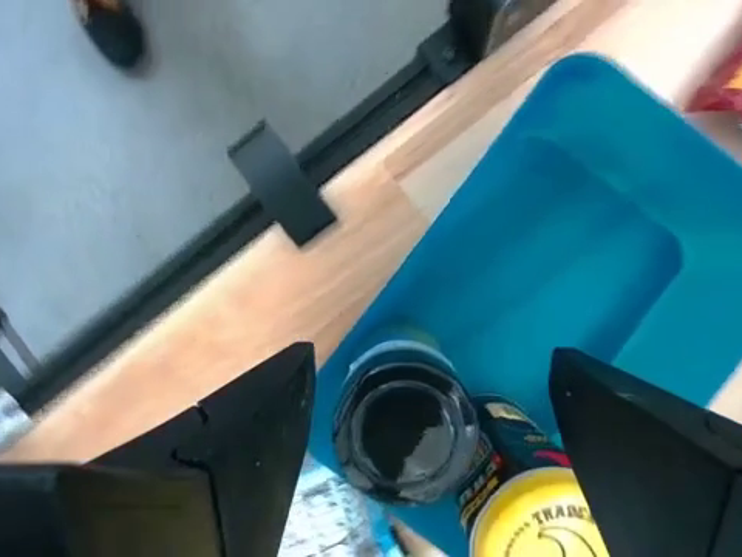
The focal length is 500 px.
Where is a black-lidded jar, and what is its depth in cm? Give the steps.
Pixel: (407, 432)
Edge pixels: (339, 401), (478, 435)
Apparent span = √((478 - 339)² + (435 - 401)²) = 143 px
Real span ≈ 4.3 cm
Distance = focal length · real span / apparent span = 500 · 4.3 / 143 = 15.0 cm
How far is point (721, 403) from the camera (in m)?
0.255
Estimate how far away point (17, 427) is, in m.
0.254
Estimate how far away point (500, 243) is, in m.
0.253
